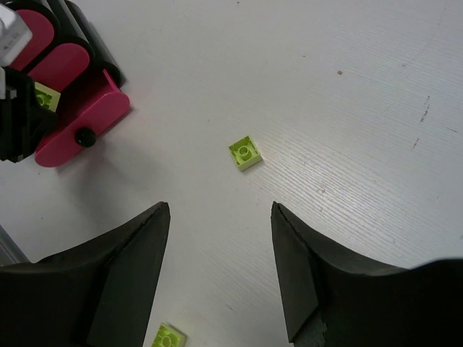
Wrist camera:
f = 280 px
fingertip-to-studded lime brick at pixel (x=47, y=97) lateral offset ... Left 233 millimeters.
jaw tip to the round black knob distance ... 357 millimeters.
